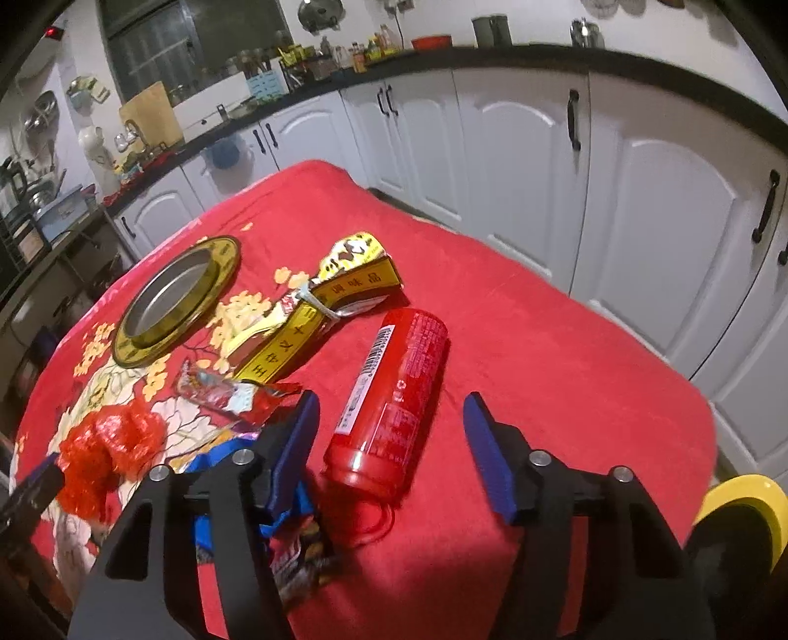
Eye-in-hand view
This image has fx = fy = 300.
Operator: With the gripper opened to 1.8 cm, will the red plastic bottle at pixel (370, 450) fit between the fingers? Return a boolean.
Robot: false
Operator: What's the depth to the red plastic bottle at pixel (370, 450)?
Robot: 10.8 cm
